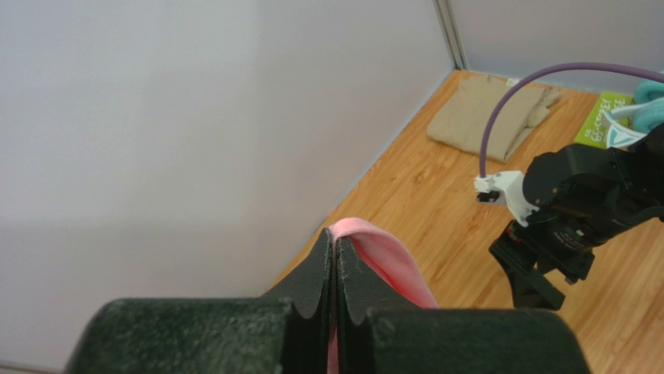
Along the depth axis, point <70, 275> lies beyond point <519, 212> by seven inches.
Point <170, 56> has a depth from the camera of twenty-two inches.
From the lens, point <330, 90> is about thirty inches away.
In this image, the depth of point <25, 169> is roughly twenty inches.
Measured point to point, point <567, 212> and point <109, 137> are twenty-six inches apart.
